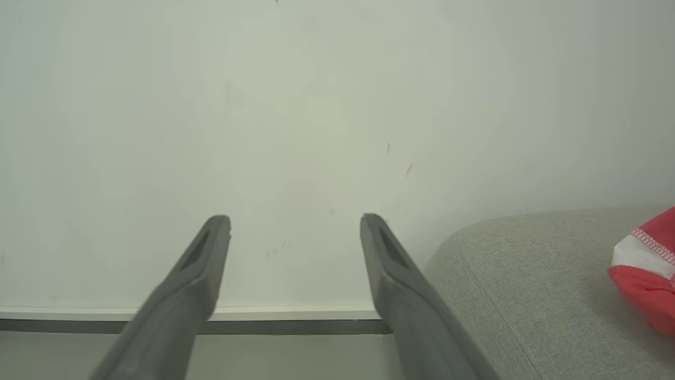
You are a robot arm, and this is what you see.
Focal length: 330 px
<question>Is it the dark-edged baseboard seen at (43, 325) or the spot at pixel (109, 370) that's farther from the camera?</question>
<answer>I think the dark-edged baseboard seen at (43, 325).</answer>
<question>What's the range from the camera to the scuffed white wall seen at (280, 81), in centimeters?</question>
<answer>Close to 45.3cm.</answer>
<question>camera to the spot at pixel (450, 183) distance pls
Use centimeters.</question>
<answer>Estimated at 51.8cm.</answer>
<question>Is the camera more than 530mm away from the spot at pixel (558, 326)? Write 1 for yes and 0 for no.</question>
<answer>0</answer>
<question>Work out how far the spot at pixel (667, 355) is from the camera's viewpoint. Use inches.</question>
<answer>Depth: 8.5in.</answer>
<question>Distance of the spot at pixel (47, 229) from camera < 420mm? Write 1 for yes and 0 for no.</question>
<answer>0</answer>
